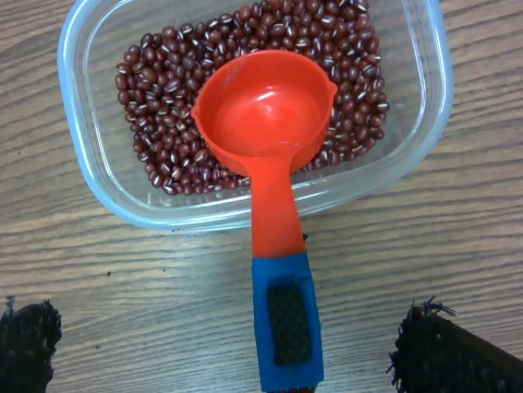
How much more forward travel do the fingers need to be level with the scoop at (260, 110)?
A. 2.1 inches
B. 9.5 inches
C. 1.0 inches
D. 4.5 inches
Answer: D
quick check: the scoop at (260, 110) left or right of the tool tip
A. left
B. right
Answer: B
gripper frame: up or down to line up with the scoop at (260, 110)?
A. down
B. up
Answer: B
